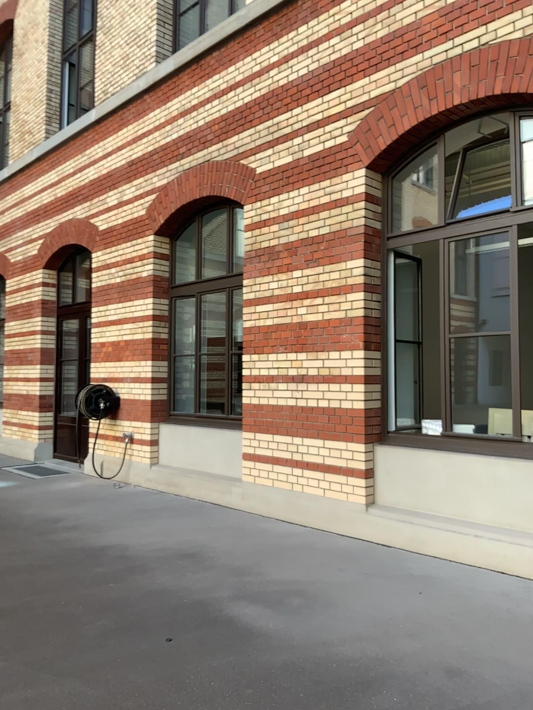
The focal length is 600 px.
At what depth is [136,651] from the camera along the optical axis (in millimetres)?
2988

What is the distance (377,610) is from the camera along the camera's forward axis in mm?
3447

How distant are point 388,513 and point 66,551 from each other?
2.54 m

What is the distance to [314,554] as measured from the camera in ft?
14.7

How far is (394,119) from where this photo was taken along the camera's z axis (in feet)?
16.1

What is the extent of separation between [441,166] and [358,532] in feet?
10.2

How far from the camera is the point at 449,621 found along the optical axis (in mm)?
3275

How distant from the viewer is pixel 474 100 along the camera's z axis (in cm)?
437

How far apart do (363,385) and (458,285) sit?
3.60 feet

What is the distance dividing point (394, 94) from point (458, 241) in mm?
1373

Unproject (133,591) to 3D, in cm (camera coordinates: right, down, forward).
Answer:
(-85, 151, 378)

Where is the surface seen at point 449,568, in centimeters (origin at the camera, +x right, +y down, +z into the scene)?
(125, 148, 411)

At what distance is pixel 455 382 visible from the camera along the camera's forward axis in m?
4.76

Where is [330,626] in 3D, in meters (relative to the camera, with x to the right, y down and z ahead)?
(0.34, 1.49, 3.24)

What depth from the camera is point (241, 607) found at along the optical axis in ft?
11.5

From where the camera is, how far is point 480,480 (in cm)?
438

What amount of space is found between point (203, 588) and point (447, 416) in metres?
2.31
